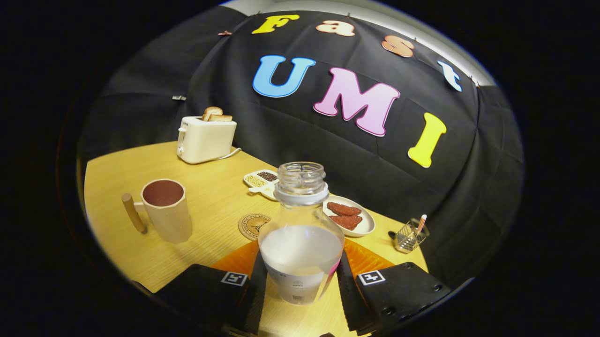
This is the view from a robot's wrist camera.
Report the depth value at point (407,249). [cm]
The depth is 33.2cm.

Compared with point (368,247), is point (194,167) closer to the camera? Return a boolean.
false

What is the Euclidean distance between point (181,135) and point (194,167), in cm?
Straight line: 13.7cm.

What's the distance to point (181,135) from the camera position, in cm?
36.4cm or so.

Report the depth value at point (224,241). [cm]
Its depth is about 22.8cm.

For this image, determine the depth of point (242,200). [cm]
It's 37.5cm away.

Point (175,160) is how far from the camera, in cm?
It's 41.1cm away.

